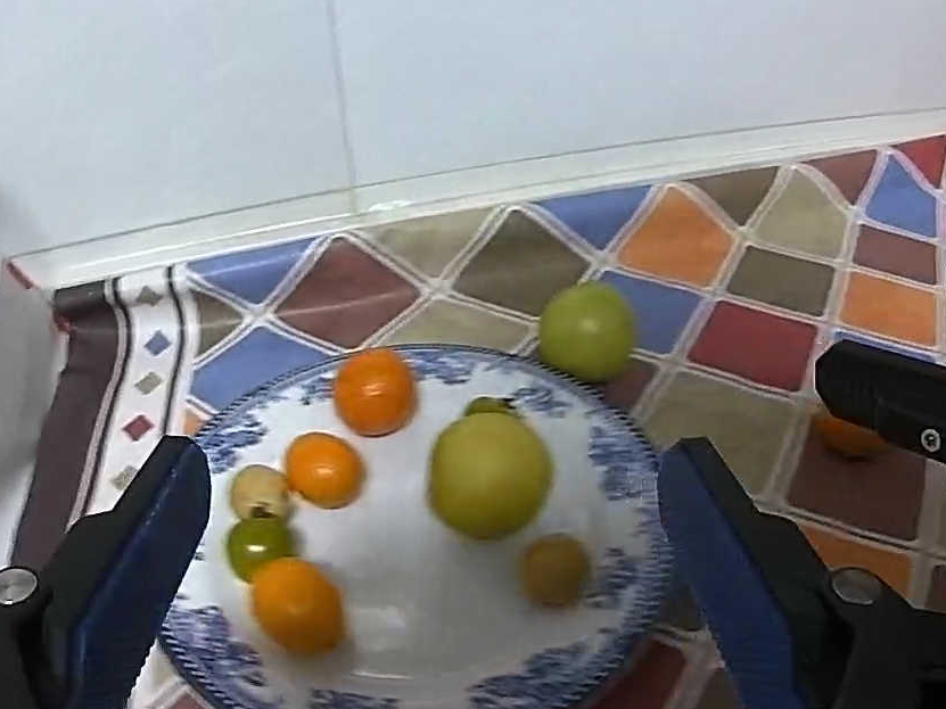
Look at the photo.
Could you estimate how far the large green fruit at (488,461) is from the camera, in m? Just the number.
0.248
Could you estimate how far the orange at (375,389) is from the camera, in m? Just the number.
0.309
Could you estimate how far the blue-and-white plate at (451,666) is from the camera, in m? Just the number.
0.213
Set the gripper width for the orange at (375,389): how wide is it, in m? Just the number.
0.037
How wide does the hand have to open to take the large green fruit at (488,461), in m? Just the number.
0.047
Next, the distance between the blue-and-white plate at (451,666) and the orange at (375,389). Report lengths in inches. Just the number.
5.1
